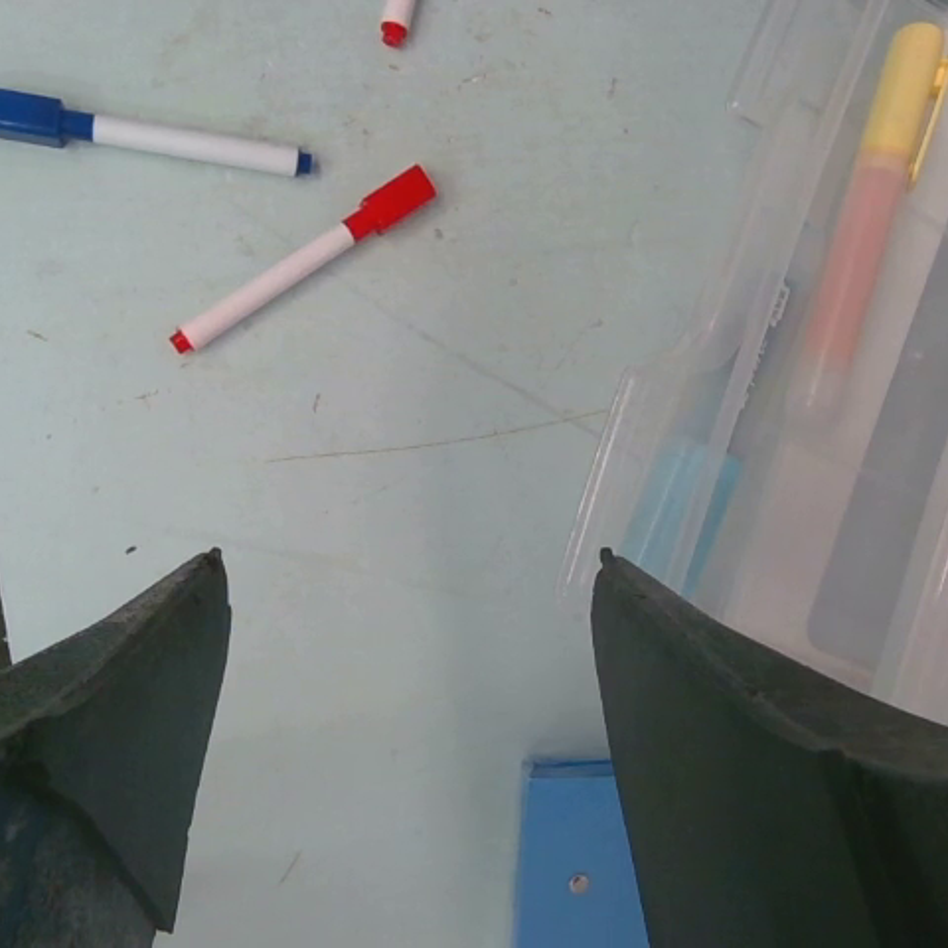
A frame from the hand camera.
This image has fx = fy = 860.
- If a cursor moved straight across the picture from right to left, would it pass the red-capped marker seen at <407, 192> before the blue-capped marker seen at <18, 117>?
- yes
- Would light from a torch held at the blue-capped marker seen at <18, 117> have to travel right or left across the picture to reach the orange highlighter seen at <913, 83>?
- right
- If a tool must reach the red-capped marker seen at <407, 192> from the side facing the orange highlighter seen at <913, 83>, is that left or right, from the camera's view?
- right
